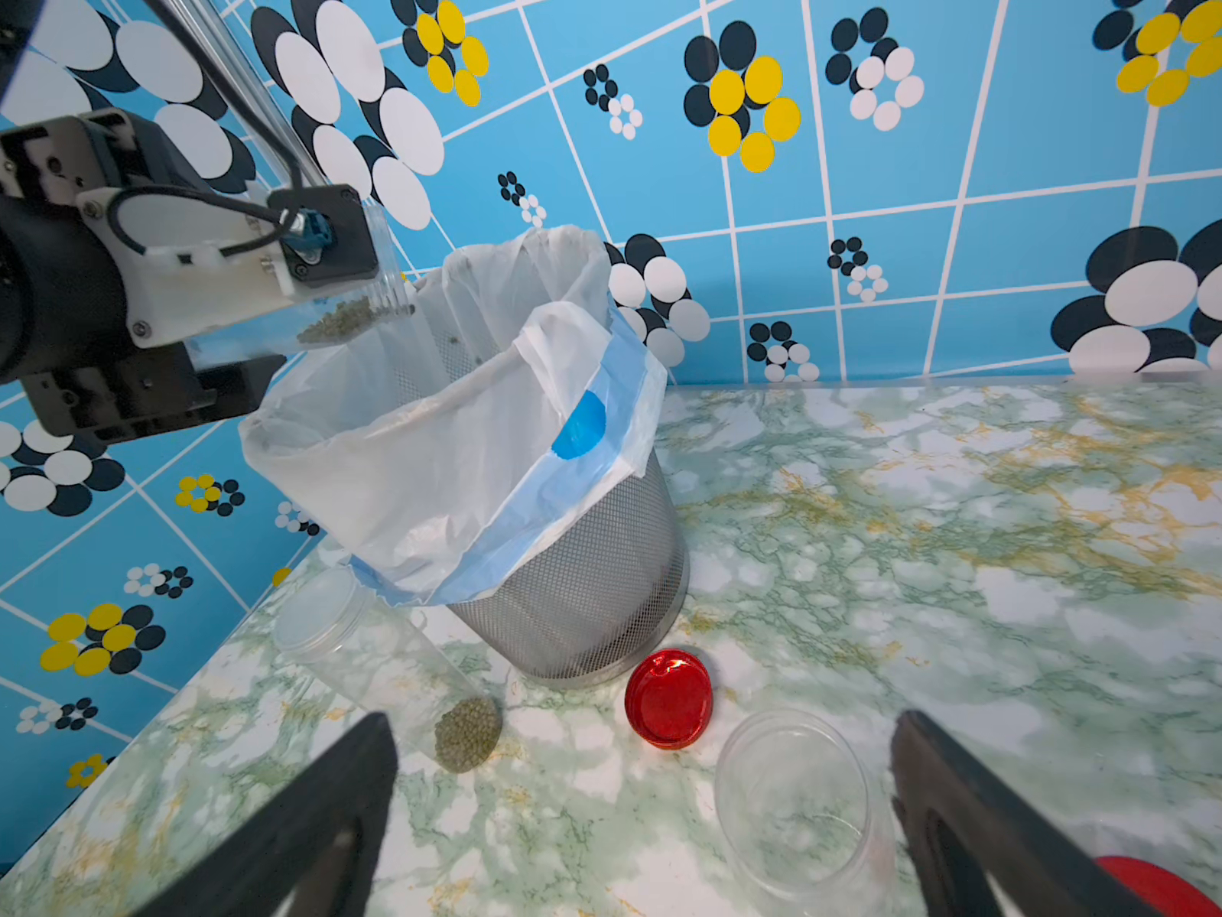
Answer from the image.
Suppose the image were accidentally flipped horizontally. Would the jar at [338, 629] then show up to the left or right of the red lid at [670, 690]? Right
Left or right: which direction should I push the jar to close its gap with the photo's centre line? Right
